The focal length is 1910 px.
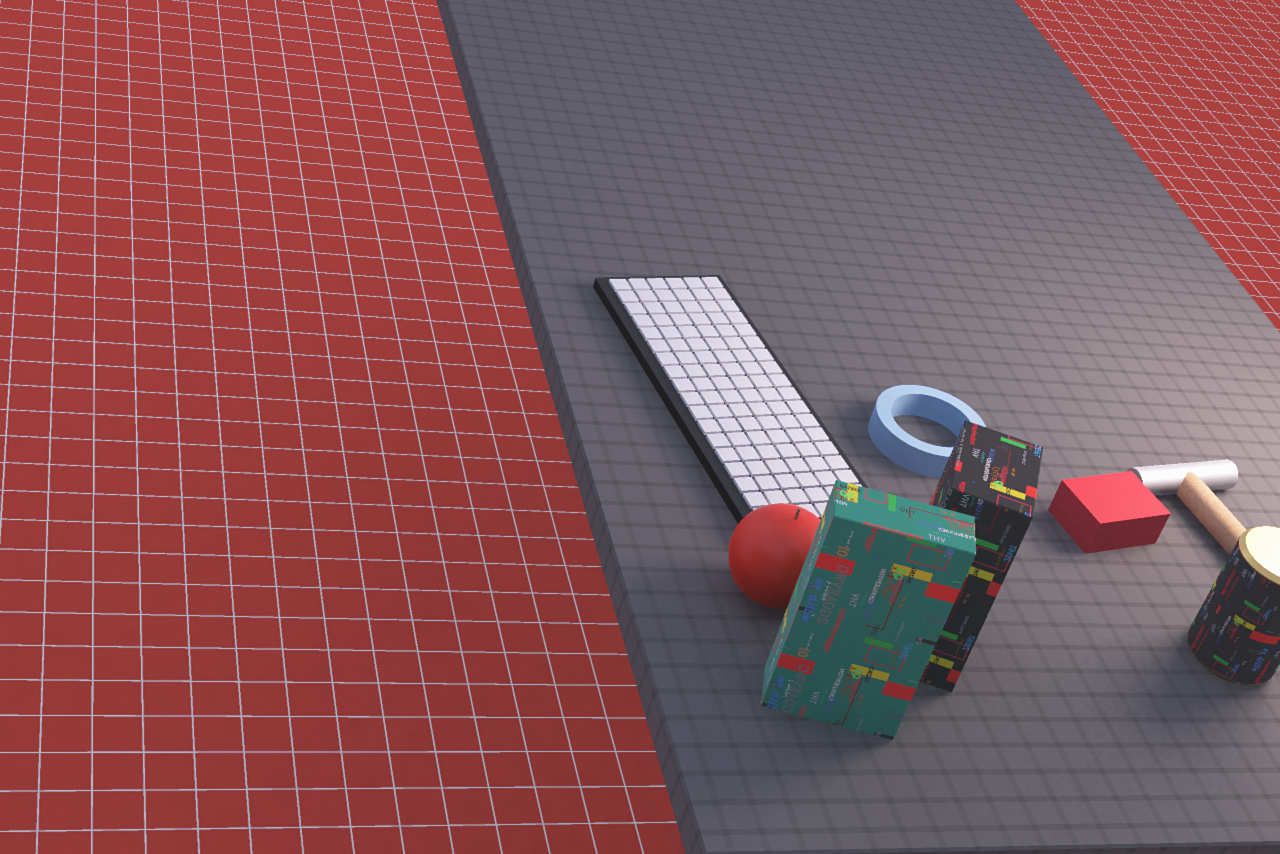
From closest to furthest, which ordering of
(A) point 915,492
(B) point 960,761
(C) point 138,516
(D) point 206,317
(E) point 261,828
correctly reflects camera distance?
(B) point 960,761
(A) point 915,492
(E) point 261,828
(C) point 138,516
(D) point 206,317

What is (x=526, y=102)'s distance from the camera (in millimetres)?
2022

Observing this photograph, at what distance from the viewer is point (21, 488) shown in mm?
2559

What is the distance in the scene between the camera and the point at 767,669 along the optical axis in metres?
1.383

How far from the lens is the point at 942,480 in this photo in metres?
1.414

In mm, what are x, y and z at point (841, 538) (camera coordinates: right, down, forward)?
(135, 74, 1273)

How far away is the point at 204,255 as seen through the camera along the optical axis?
309.6 cm

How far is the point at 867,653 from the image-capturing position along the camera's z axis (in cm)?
132.7

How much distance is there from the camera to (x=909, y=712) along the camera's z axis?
140.1 cm

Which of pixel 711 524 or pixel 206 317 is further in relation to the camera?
pixel 206 317

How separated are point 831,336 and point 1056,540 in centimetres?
30.6

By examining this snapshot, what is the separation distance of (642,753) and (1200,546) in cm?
97.0

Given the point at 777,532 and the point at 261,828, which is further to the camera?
the point at 261,828

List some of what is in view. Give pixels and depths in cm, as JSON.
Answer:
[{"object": "can", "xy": [1242, 612], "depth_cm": 148.1}]

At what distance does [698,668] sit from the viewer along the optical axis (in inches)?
54.52

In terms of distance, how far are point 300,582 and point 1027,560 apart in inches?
48.64

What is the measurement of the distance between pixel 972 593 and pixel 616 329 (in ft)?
1.563

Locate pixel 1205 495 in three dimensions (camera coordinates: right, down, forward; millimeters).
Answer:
(498, 60, 1680)
